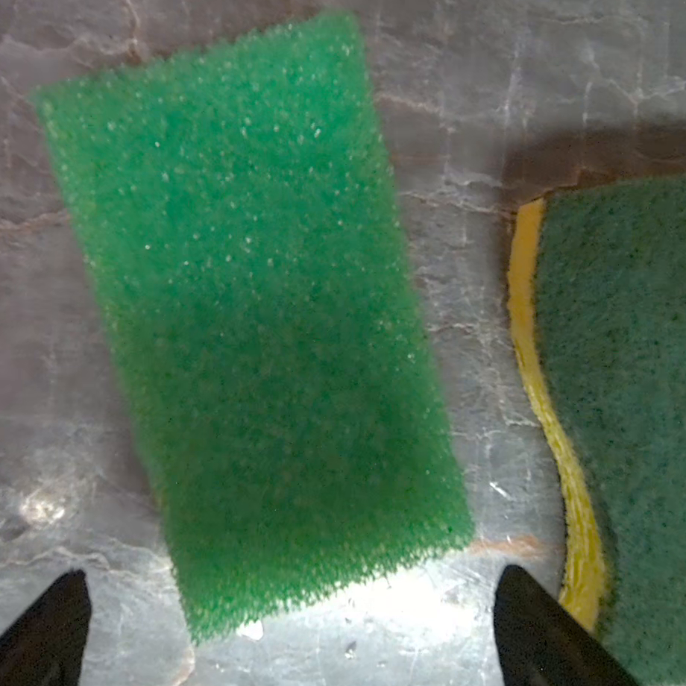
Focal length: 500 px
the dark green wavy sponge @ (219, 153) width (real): 6.5 centimeters
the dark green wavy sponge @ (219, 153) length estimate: 11.2 centimeters
